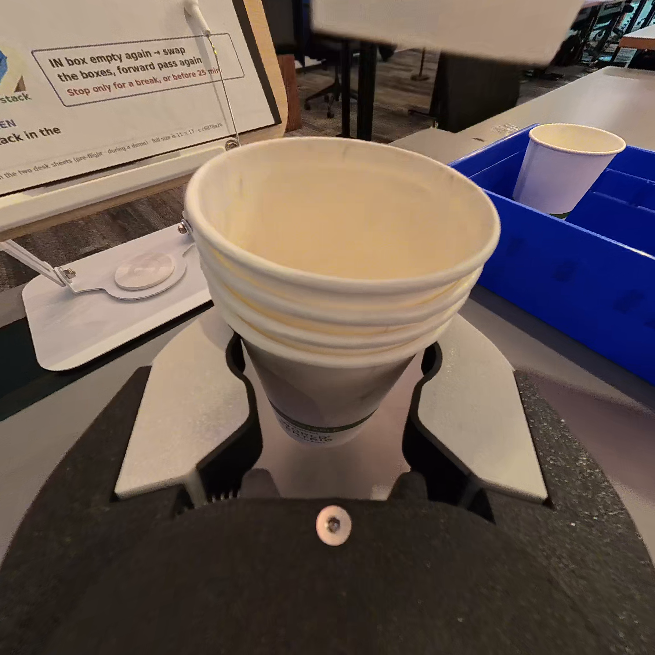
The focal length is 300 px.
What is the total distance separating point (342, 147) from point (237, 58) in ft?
0.64

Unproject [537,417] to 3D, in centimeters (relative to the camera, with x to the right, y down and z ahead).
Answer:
(5.3, 2.2, 7.3)

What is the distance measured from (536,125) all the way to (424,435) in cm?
46.4

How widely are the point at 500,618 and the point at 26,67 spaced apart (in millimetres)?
300

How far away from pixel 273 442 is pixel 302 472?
0.102 ft

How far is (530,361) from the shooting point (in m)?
0.26

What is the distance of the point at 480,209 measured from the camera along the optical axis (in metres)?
0.09

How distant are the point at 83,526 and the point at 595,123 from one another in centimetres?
113.7

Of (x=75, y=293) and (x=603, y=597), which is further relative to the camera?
(x=75, y=293)

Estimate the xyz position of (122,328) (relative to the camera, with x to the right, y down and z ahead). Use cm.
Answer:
(-19.8, 0.0, 29.5)

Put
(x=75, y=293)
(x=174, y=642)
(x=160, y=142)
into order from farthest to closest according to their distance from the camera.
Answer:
(x=75, y=293) > (x=160, y=142) > (x=174, y=642)

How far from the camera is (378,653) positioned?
0.127 feet

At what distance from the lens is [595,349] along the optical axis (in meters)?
0.26

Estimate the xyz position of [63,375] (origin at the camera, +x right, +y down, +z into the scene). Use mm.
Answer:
(-230, 41, 269)

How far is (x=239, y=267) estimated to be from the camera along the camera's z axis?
0.211ft

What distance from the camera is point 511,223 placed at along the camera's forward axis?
25.0 cm

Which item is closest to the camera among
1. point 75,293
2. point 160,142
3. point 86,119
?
point 86,119

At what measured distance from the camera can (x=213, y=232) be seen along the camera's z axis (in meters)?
0.07

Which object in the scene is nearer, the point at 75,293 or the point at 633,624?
the point at 633,624

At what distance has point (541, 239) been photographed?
9.42 inches

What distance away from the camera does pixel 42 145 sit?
0.593 feet

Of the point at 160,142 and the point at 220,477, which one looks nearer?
the point at 220,477

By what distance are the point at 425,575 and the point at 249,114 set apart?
0.30m
